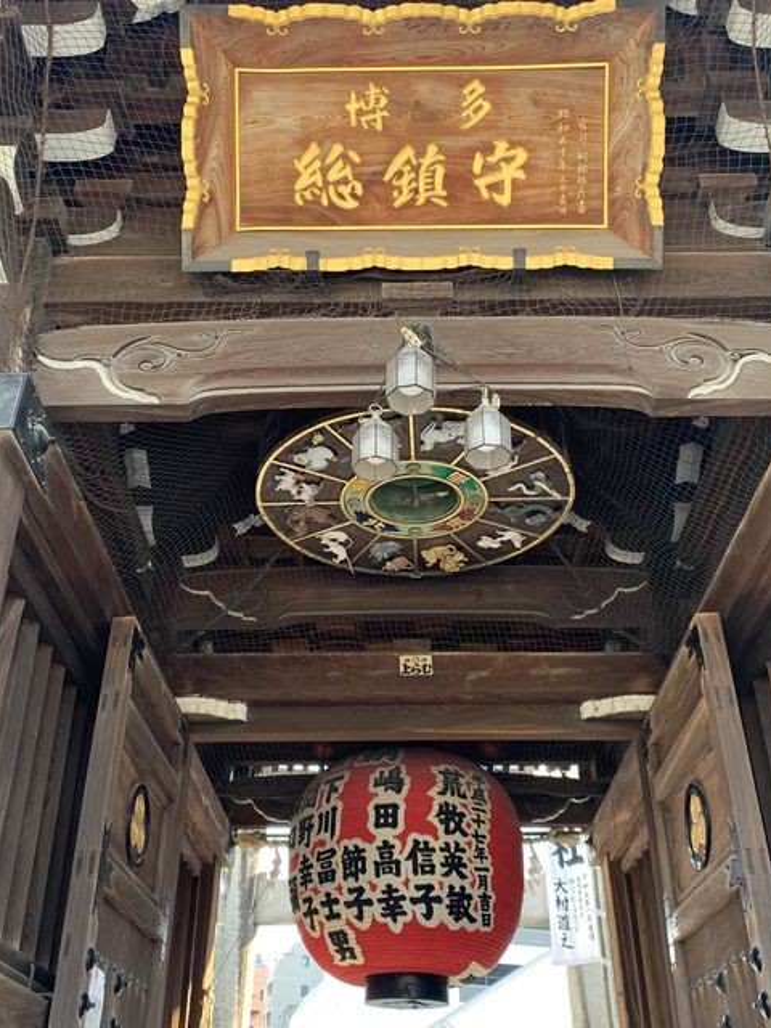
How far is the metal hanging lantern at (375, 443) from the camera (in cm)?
375.6
